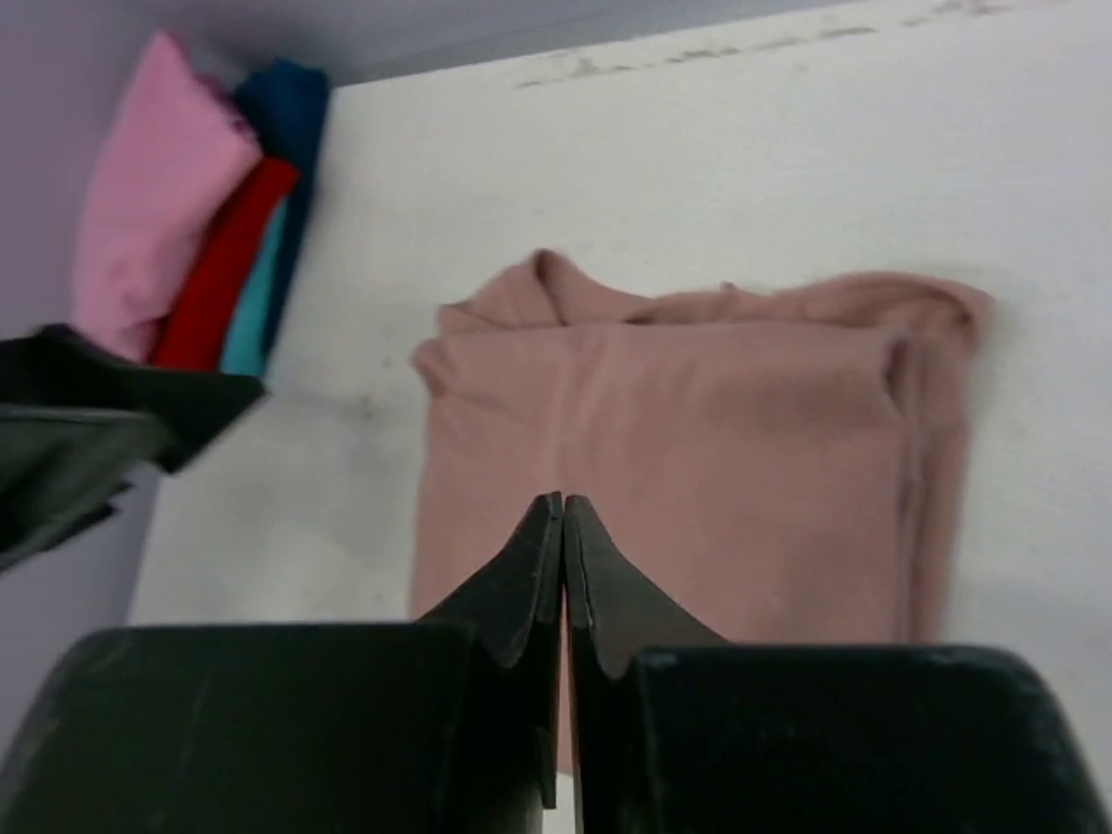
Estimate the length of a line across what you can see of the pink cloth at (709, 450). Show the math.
Physical size ≈ 24.7 cm
Endpoints: (430, 433), (962, 466)
Size in the image = √((962 - 430)² + (466 - 433)²) = 533 px
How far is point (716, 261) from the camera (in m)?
0.31
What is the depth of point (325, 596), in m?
0.46
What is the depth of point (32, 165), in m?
0.56
